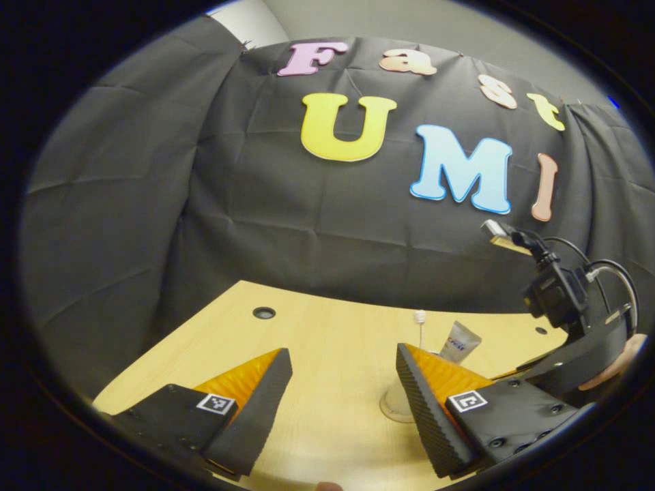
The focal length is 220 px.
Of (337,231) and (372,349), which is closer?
(372,349)

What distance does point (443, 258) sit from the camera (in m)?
0.650

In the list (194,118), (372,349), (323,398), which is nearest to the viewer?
(323,398)

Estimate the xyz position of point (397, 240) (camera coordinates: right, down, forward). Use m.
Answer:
(0.223, -0.019, 0.672)

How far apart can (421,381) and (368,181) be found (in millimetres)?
662

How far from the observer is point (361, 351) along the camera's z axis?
386 mm

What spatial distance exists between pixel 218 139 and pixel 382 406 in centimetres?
98.6

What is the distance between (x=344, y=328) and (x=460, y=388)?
0.427m

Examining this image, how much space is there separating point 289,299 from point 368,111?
2.439 feet

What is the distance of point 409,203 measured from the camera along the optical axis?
25.59 inches

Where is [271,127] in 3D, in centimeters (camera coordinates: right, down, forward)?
(-20.9, -48.0, 65.7)

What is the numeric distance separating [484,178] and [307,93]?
721 mm

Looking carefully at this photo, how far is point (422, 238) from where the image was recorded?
0.656 meters

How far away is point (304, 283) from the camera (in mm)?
732

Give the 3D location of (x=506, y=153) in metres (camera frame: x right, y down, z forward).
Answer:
(0.627, -0.385, 0.510)

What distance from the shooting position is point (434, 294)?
0.674m

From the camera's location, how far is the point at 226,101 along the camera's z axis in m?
0.628

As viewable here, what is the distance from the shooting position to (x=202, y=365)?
270 millimetres

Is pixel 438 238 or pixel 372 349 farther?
pixel 438 238

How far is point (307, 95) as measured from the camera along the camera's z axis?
62.3 cm

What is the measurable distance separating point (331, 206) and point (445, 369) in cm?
63.8

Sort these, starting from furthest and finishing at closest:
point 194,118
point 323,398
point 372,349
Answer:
point 194,118, point 372,349, point 323,398

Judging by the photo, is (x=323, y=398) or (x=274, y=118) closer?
(x=323, y=398)
